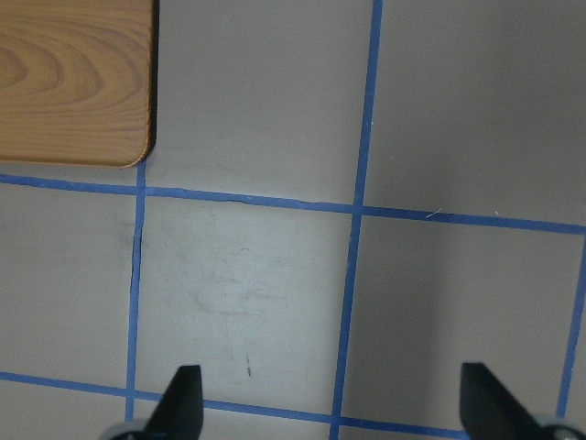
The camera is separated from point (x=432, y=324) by 459 millimetres.
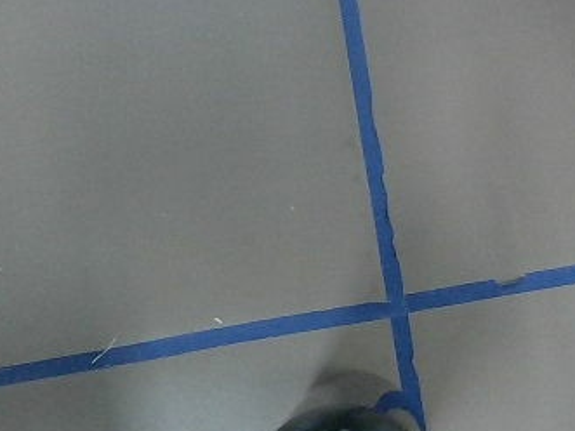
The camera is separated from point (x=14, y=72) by 464 millimetres.
